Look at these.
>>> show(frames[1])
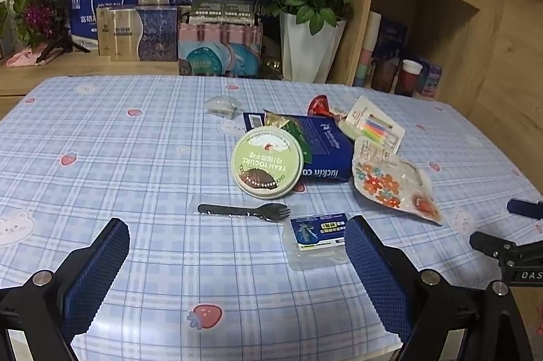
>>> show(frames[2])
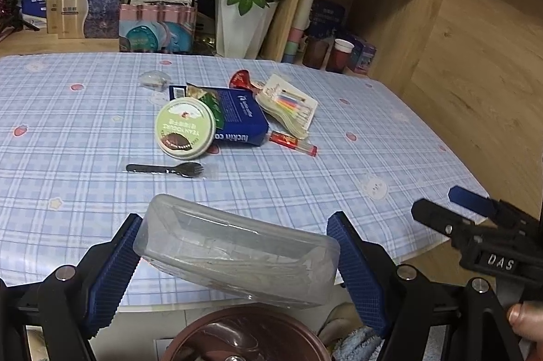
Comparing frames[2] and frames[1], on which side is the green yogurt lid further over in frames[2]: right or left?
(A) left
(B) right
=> (A)
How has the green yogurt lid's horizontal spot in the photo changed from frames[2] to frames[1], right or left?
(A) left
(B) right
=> (B)
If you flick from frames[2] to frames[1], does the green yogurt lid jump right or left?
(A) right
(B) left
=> (A)
